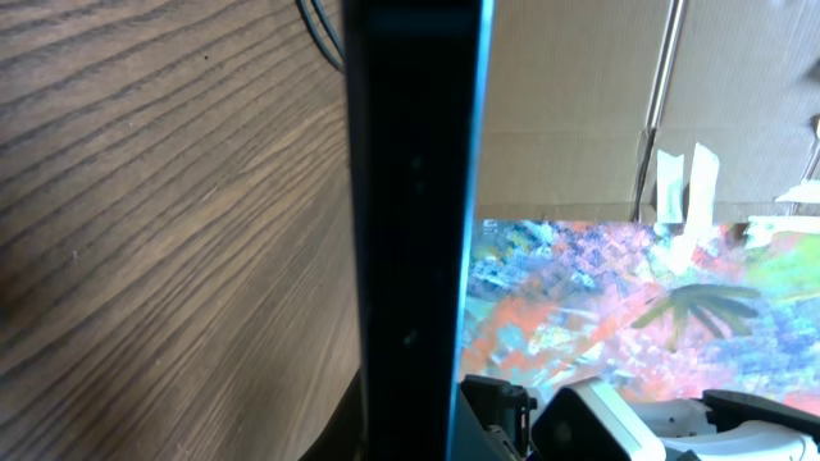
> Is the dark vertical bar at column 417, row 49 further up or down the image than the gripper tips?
In the image, the dark vertical bar at column 417, row 49 appears further up.
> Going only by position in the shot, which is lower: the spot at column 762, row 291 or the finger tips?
The finger tips are lower in the shot.
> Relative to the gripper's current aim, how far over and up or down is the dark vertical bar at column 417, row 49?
Jog 0.2 cm right and 7.0 cm up.
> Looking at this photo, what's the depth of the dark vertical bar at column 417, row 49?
It's about 4.1 cm away.
